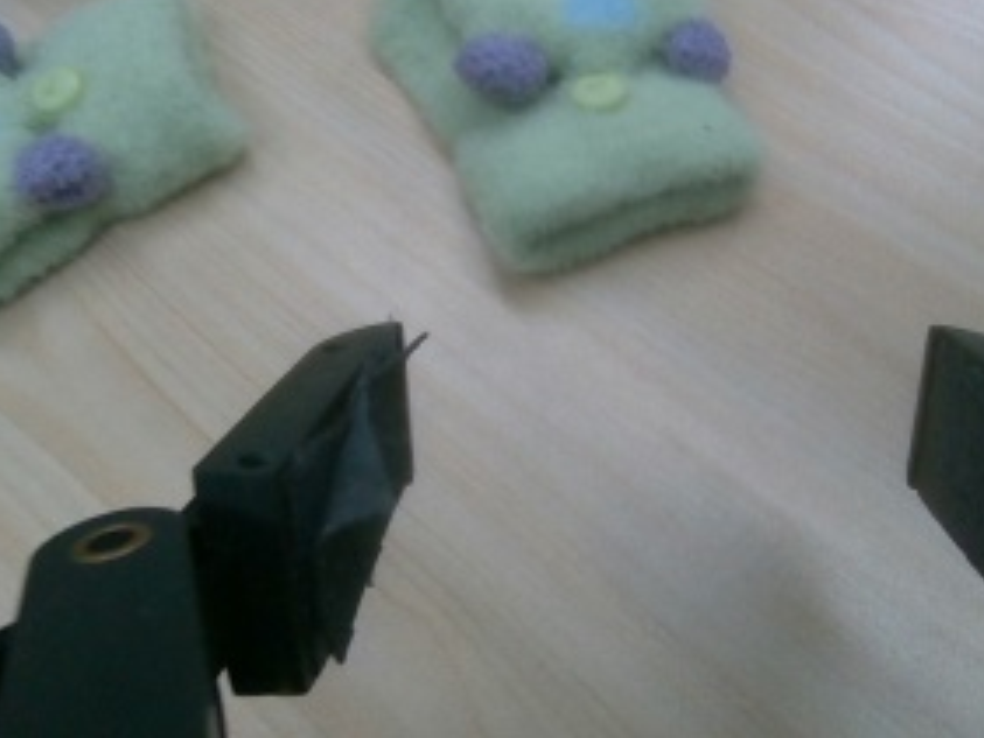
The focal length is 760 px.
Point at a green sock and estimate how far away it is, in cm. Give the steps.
Location: (548, 43)
Edge pixels: (419, 106), (702, 12)
Span in pixels = sqrt((702 - 419)^2 + (106 - 12)^2) = 298 px
Real span ≈ 6.7 cm
Distance from the camera = focal length * real span / span in pixels = 760 * 6.7 / 298 = 17.1 cm
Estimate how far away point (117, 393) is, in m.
0.15
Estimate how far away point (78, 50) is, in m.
0.17
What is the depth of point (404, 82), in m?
0.18
